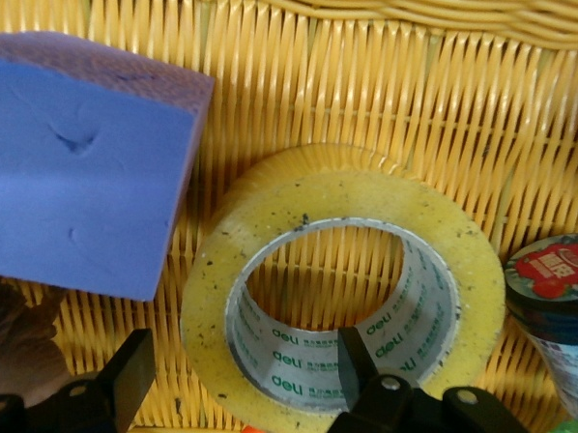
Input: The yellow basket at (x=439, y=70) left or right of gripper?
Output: right
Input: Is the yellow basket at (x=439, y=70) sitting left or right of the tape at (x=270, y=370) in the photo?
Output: right
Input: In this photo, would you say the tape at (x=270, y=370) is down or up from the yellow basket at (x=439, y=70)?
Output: down
